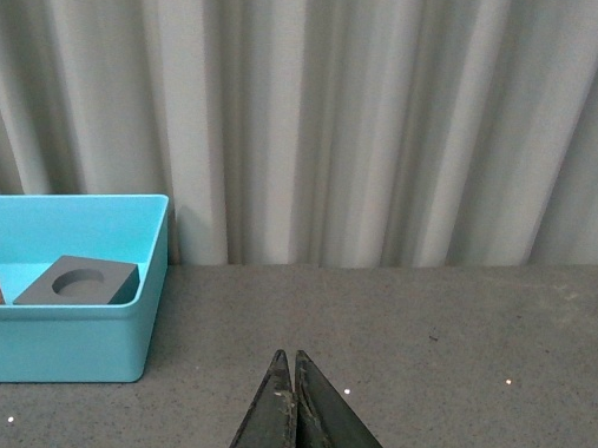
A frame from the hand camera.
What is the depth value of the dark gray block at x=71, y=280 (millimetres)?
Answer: 491 mm
